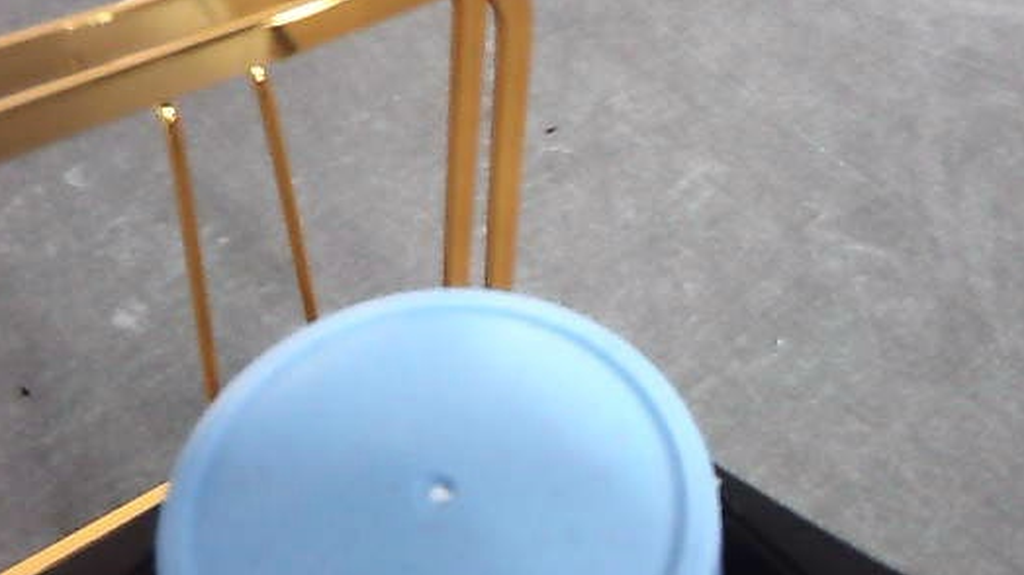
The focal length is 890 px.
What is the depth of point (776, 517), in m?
0.110
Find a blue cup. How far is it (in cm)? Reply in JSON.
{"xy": [441, 532], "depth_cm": 8.3}
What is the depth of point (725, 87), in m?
0.411
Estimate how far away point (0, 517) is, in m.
0.257
